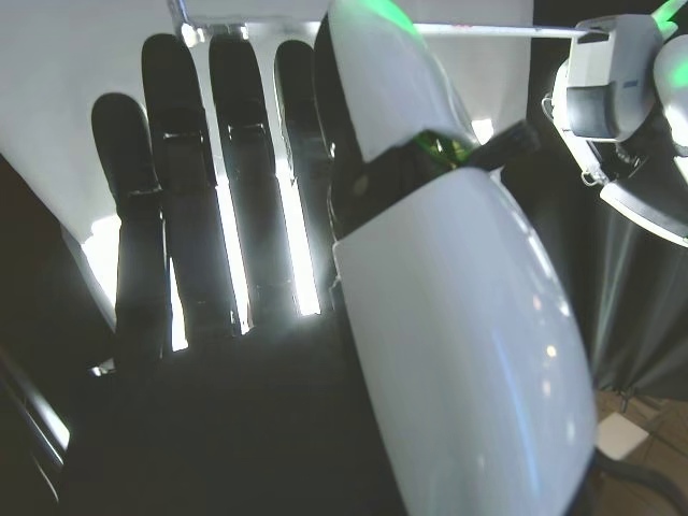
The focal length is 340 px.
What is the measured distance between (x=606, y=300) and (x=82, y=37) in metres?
0.863

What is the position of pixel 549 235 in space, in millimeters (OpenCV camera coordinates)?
(385, -78, 638)

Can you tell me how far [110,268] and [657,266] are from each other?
0.830 m

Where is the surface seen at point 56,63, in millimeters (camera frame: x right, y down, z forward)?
(-211, -155, 232)

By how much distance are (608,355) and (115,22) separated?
98.2cm

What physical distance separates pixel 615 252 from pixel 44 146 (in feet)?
2.660

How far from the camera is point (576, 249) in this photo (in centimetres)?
63.3

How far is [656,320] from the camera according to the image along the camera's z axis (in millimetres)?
650

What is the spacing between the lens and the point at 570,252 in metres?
0.640

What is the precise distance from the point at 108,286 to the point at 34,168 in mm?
118

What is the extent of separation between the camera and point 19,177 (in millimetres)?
252

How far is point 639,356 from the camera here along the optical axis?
715mm

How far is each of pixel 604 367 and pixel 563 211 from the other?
1.368 feet

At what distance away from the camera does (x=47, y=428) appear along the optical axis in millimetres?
341

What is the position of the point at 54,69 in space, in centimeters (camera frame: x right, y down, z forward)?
(-21.3, -15.1, 23.3)

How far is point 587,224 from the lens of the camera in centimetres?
60.3

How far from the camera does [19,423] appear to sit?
33.1 centimetres

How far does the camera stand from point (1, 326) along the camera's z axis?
29.5 centimetres
